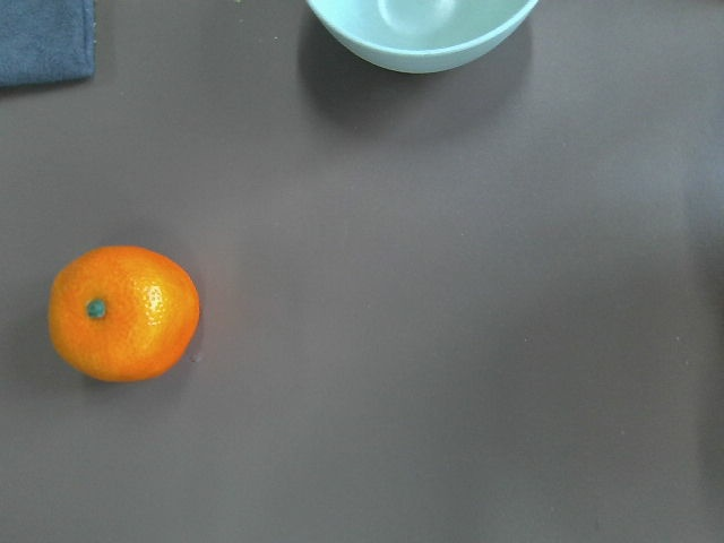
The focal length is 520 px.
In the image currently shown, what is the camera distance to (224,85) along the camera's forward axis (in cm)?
32.0

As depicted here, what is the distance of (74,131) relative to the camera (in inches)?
12.93

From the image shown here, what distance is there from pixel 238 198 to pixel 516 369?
18.6 centimetres

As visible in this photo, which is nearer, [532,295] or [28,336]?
[532,295]

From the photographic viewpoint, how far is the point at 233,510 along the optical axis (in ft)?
0.951

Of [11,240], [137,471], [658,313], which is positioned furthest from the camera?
[11,240]

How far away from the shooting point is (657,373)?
274mm

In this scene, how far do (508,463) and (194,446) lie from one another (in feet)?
0.571

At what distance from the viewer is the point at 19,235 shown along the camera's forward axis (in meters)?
0.324

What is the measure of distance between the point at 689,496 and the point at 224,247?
28.3 centimetres

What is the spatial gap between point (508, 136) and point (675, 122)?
0.296ft

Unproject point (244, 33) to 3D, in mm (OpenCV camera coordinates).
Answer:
(-73, -146, 323)

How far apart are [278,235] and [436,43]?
0.144 m

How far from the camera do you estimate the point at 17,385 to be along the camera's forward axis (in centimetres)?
31.2

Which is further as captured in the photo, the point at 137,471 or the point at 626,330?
the point at 137,471

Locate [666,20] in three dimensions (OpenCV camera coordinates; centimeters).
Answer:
(17.1, -14.0, 29.4)

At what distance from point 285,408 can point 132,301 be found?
10.1 cm

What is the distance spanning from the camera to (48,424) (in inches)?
12.11

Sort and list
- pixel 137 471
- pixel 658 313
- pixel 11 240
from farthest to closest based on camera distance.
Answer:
pixel 11 240 → pixel 137 471 → pixel 658 313

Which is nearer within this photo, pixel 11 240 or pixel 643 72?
pixel 643 72

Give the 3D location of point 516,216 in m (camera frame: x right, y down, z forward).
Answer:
(0.085, -0.030, 0.291)

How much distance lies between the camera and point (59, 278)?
264 millimetres

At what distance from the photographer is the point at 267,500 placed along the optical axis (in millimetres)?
289
